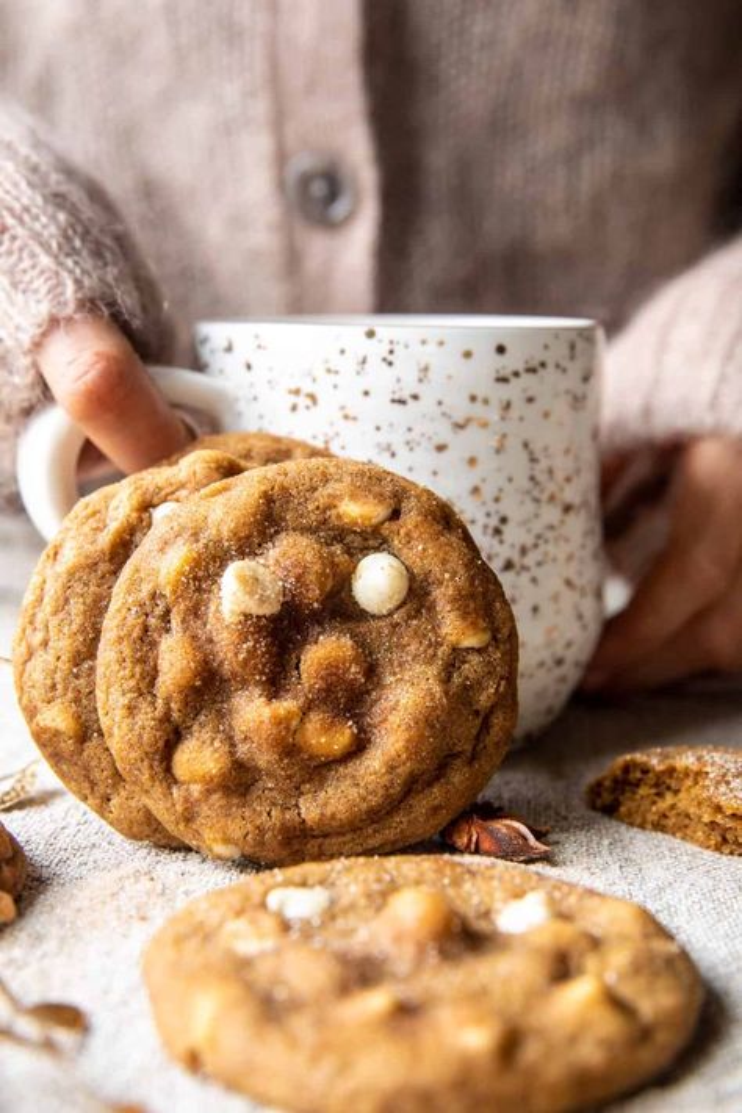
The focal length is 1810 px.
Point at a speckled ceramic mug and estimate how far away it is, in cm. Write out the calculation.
Location: (428, 434)
Endpoints: (52, 410), (597, 504)
Span in pixels = √((597 - 52)² + (504 - 410)²) = 553 px
True span ≈ 11.2 cm
Depth = focal length · true span / span in pixels = 1810 · 11.2 / 553 = 36.7 cm
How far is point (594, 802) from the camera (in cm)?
36.1
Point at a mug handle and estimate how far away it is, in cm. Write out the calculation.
Location: (68, 440)
Endpoints: (19, 486), (213, 379)
Span in pixels = √((213 - 19)² + (486 - 379)²) = 222 px
True span ≈ 4.4 cm
Depth = focal length · true span / span in pixels = 1810 · 4.4 / 222 = 35.9 cm
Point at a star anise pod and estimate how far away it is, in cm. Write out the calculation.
Location: (495, 835)
Endpoints: (450, 824), (550, 849)
Span in pixels = √((550 - 450)² + (849 - 824)²) = 103 px
True span ≈ 1.9 cm
Depth = focal length · true span / span in pixels = 1810 · 1.9 / 103 = 33.4 cm
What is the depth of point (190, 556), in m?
0.316
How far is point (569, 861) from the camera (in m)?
0.332
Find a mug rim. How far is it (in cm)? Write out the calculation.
Location: (415, 320)
Endpoints: (196, 323), (600, 326)
Span in pixels = √((600 - 196)² + (326 - 323)²) = 404 px
True span ≈ 9.1 cm
Depth = focal length · true span / span in pixels = 1810 · 9.1 / 404 = 40.8 cm
